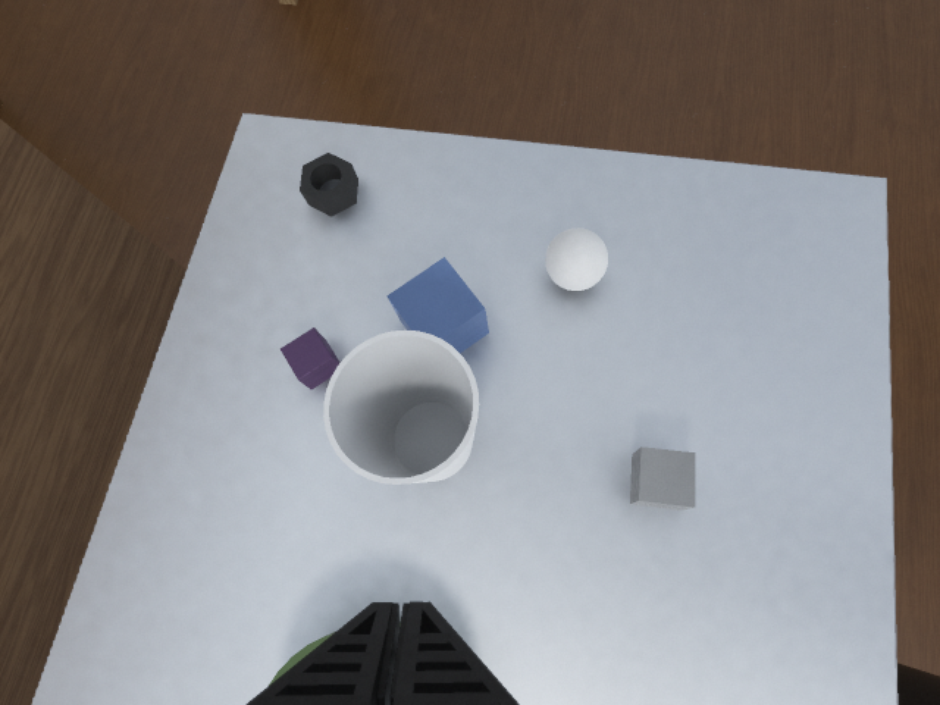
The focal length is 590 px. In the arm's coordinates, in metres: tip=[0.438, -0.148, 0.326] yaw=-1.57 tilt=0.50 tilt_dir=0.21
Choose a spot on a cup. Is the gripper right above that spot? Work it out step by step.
Cup: pixel (403, 409)
Spot straight below the gripper: (477, 573)
Error right in the image ≈ -0.048 m
Error up in the image ≈ 0.104 m
Image right, in the arm's axes = (cos(yaw), sin(yaw)) = (cos(-1.57), sin(-1.57)) = (0.001, -1.000)
Image up, in the arm's axes = (-sin(yaw), cos(yaw)) = (1.000, 0.001)
Move = error right × image right + error up × image up = -0.048 × (0.001, -1.000) + 0.104 × (1.000, 0.001) = (0.104, 0.048) m
New position = tip + move = (0.438, -0.148) + (0.104, 0.048) = (0.542, -0.100) m
Distance to move = √(0.104² + 0.048²) = 0.115 m
Lined up (within 0.02 m)? 0.115 ≥ 0.02, so no
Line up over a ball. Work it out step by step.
Ball: pixel (576, 259)
Spot straight below the gripper: (477, 573)
Error right in the image ≈ 0.070 m
Error up in the image ≈ 0.194 m
Image right, in the arm's axes = (cos(yaw), sin(yaw)) = (cos(-1.57), sin(-1.57)) = (0.001, -1.000)
Image up, in the arm's axes = (-sin(yaw), cos(yaw)) = (1.000, 0.001)
Move = error right × image right + error up × image up = 0.070 × (0.001, -1.000) + 0.194 × (1.000, 0.001) = (0.194, -0.070) m
New position = tip + move = (0.438, -0.148) + (0.194, -0.070) = (0.632, -0.218) m
Distance to move = √(0.194² + (-0.070)²) = 0.206 m
Lined up to begin with (within 0.02 m)? 0.206 ≥ 0.02, so no
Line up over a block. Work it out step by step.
Block: pixel (663, 479)
Spot straight below the gripper: (477, 573)
Error right in the image ≈ 0.112 m
Error up in the image ≈ 0.053 m
Image right, in the arm's axes = (cos(yaw), sin(yaw)) = (cos(-1.57), sin(-1.57)) = (0.001, -1.000)
Image up, in the arm's axes = (-sin(yaw), cos(yaw)) = (1.000, 0.001)
Move = error right × image right + error up × image up = 0.112 × (0.001, -1.000) + 0.053 × (1.000, 0.001) = (0.053, -0.112) m
New position = tip + move = (0.438, -0.148) + (0.053, -0.112) = (0.491, -0.260) m
Distance to move = √(0.053² + (-0.112)²) = 0.124 m
Lined up to begin with (within 0.02 m)? 0.124 ≥ 0.02, so no
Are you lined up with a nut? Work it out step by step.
Nut: pixel (325, 174)
Spot straight below the gripper: (477, 573)
Error right in the image ≈ -0.115 m
Error up in the image ≈ 0.294 m
Image right, in the arm's axes = (cos(yaw), sin(yaw)) = (cos(-1.57), sin(-1.57)) = (0.001, -1.000)
Image up, in the arm's axes = (-sin(yaw), cos(yaw)) = (1.000, 0.001)
Move = error right × image right + error up × image up = -0.115 × (0.001, -1.000) + 0.294 × (1.000, 0.001) = (0.294, 0.115) m
New position = tip + move = (0.438, -0.148) + (0.294, 0.115) = (0.732, -0.033) m
Distance to move = √(0.294² + 0.115²) = 0.316 m
Lined up (within 0.02 m)? 0.316 ≥ 0.02, so no
